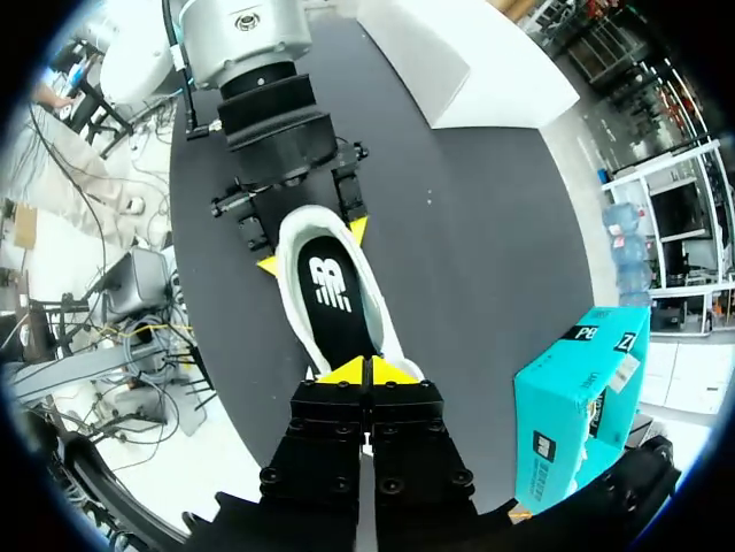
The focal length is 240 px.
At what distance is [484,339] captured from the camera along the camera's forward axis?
12.05 inches

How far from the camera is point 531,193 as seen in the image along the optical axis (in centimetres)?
34.6

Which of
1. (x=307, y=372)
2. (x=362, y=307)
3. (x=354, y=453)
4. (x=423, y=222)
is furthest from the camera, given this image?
(x=423, y=222)

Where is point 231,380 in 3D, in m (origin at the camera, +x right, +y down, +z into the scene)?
(-0.174, 0.137, 0.250)

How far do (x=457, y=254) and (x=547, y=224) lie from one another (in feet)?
0.707

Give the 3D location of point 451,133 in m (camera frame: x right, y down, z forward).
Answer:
(0.131, -0.217, 0.327)

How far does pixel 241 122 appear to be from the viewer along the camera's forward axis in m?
0.127

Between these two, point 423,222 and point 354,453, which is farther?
point 423,222

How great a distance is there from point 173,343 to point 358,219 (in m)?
1.010

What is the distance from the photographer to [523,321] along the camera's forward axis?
32.0 centimetres

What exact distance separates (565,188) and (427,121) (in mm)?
336

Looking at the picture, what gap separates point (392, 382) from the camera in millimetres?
90

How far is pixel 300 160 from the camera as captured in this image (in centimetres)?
12.0

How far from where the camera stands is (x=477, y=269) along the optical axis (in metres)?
0.312

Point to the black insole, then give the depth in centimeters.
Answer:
(332, 286), 23.9 centimeters

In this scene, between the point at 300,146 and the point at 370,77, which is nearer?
the point at 300,146

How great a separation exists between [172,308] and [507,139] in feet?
4.014

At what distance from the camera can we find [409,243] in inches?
11.73
